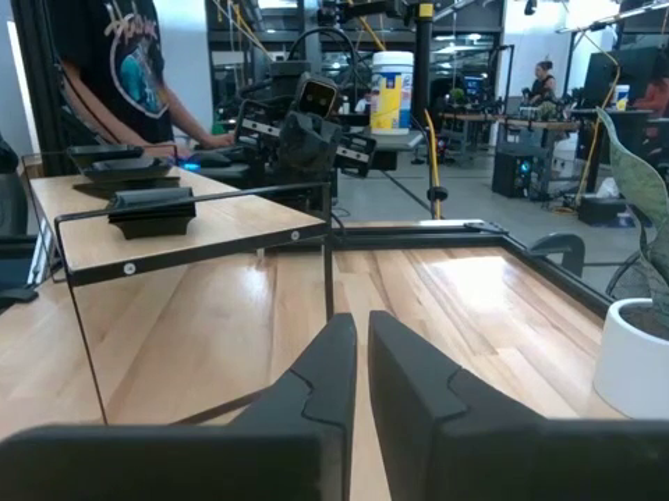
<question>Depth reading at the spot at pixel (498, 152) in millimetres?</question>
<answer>4806</answer>
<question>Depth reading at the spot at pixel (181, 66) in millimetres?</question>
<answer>4859</answer>
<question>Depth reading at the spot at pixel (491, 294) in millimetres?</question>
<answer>608</answer>
